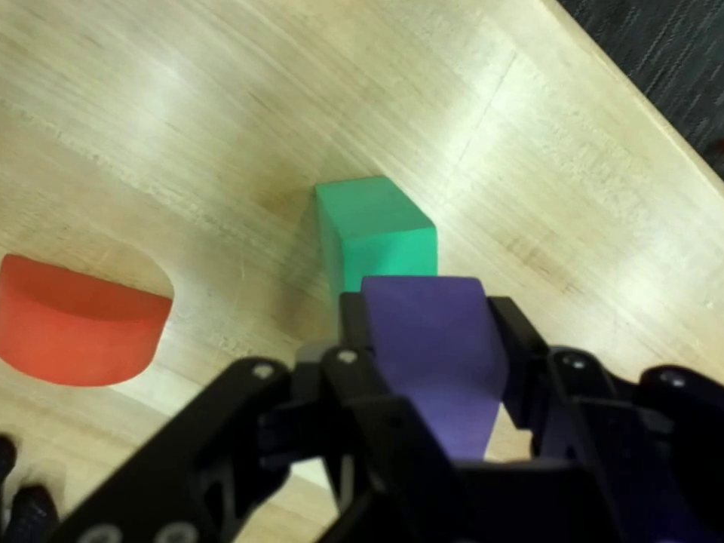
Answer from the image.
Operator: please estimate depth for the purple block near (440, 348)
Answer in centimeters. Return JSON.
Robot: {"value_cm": 15.2}
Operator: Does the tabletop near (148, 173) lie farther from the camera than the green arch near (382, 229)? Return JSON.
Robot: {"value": true}
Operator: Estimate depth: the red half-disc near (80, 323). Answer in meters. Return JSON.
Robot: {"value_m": 0.236}
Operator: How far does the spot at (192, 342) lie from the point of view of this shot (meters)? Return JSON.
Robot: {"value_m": 0.295}
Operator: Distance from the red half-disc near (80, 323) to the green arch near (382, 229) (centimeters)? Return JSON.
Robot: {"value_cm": 14.0}
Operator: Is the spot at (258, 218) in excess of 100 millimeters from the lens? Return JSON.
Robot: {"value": true}
